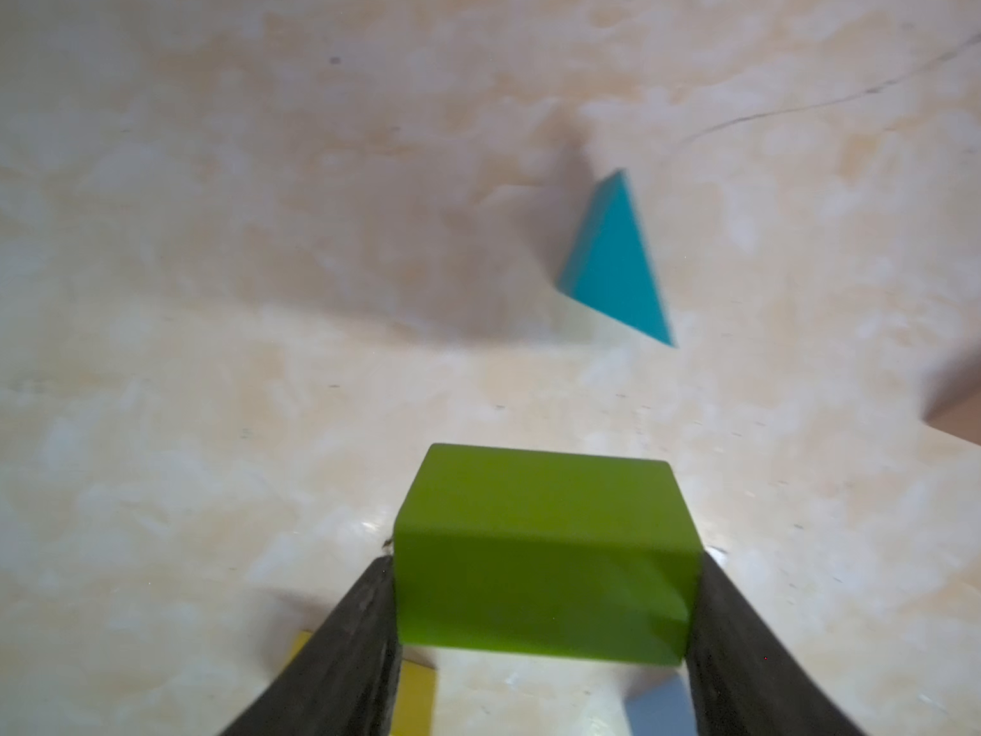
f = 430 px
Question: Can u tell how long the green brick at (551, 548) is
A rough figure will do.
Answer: 59 mm

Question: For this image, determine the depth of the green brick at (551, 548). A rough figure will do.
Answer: 81 mm

